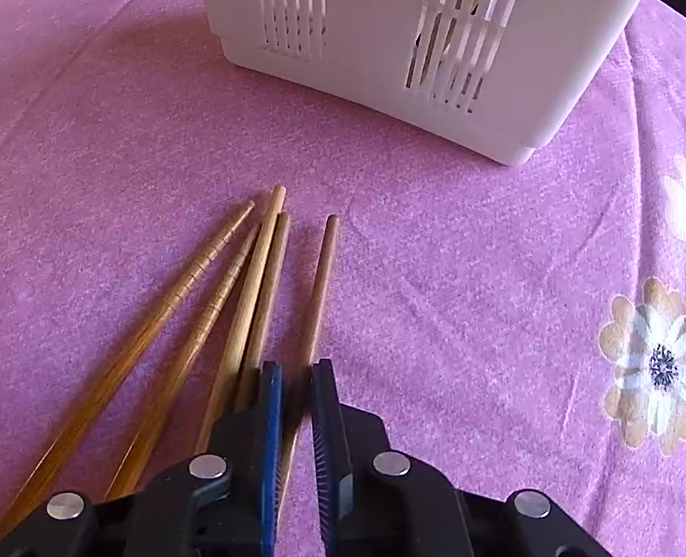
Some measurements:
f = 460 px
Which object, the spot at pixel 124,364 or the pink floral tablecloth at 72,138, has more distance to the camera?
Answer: pink floral tablecloth at 72,138
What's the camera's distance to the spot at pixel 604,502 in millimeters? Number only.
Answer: 120
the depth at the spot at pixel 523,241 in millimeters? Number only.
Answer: 150
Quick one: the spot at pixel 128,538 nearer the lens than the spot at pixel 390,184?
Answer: Yes.
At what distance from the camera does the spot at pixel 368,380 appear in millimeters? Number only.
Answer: 131
